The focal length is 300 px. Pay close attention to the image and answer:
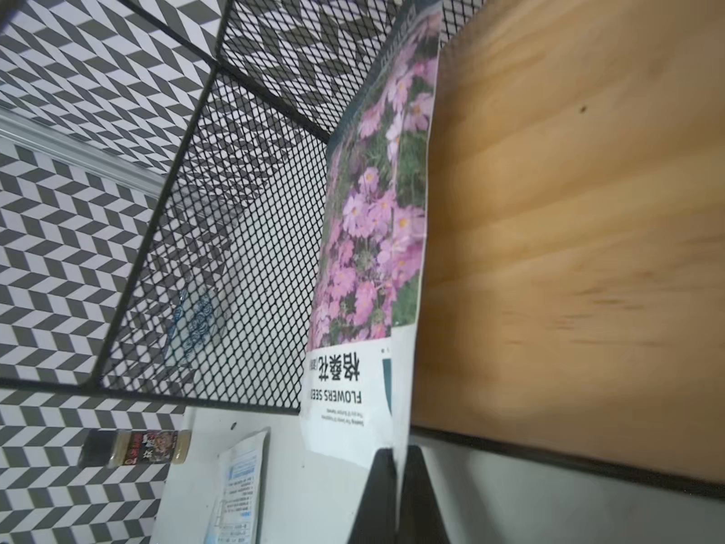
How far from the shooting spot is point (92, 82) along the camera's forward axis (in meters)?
0.44

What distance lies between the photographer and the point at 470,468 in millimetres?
85

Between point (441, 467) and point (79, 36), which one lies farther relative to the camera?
point (79, 36)

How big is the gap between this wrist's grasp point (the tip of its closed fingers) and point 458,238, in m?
0.07

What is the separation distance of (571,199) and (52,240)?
0.73 meters

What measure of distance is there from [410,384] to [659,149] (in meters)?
0.08

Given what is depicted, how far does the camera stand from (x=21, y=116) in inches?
20.00

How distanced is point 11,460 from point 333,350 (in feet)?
2.24

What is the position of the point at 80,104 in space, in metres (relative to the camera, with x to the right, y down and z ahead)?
(-0.424, -0.235, 0.472)

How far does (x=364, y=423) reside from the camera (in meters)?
0.11

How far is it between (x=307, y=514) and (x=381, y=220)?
5.23 inches

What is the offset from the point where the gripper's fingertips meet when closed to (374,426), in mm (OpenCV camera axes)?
(2, -4, 8)

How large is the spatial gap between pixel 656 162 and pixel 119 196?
74.8 centimetres

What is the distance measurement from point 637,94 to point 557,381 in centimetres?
6.4

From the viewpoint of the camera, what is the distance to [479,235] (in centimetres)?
9.5

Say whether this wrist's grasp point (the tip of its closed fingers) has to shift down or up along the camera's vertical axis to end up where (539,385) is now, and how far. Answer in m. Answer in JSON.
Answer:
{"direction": "up", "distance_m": 0.028}

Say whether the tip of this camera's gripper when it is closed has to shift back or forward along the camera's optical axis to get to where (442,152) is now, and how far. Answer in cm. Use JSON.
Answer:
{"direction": "forward", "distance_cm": 2.8}

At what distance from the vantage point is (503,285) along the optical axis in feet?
0.27

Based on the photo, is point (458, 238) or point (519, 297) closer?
point (519, 297)

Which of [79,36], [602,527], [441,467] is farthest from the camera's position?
[79,36]

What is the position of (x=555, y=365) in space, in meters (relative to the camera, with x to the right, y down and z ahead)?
(0.044, 0.020, 0.068)

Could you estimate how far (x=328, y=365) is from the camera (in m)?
0.13

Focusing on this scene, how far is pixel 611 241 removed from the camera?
0.07 metres

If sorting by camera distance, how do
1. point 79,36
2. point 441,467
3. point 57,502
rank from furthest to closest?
point 57,502 > point 79,36 > point 441,467

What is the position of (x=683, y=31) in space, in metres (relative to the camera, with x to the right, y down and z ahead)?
(0.069, -0.049, 0.065)

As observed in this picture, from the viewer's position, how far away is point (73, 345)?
0.52m

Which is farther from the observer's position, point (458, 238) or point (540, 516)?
point (458, 238)
